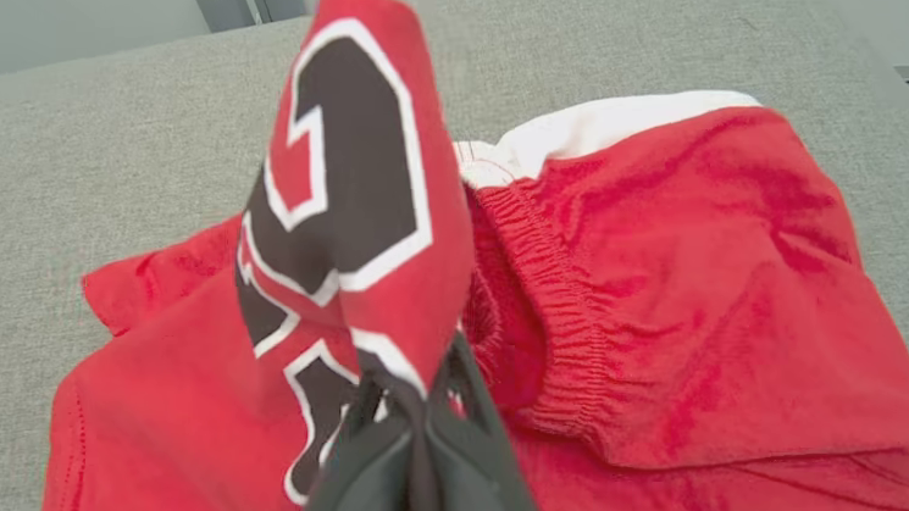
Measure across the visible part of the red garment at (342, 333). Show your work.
Actual span ≈ 30.0 cm
Edge pixels: (54, 407), (844, 207)
Span in pixels = √((844 − 54)² + (407 − 207)²) = 815 px
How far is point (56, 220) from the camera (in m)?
0.296
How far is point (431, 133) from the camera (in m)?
0.094
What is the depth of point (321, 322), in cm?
11.4
